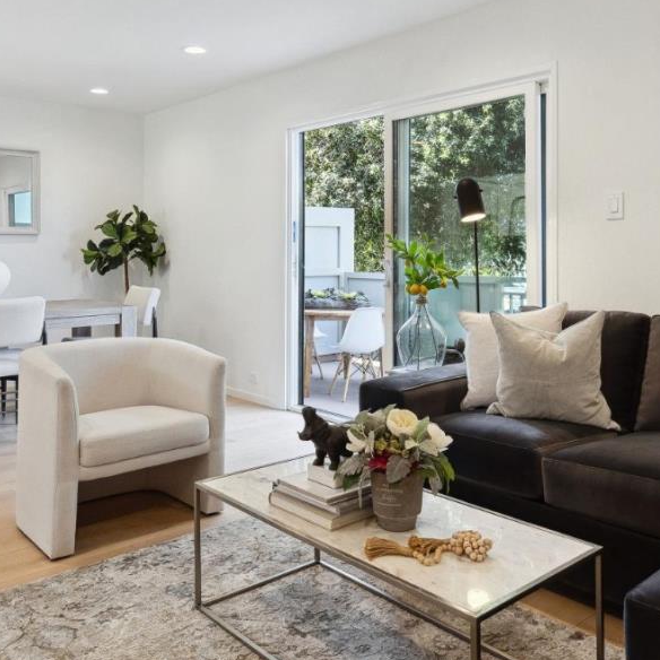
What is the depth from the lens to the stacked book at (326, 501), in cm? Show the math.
Edge pixels: (275, 479), (370, 516)
Real size across the view ≈ 28.4 cm
Apparent size = √((370 - 275)² + (516 - 479)²) = 102 px
Focal length ≈ 740 px
Distance from the camera = focal length × real size / apparent size = 740 × 28.4 / 102 = 206.0 cm
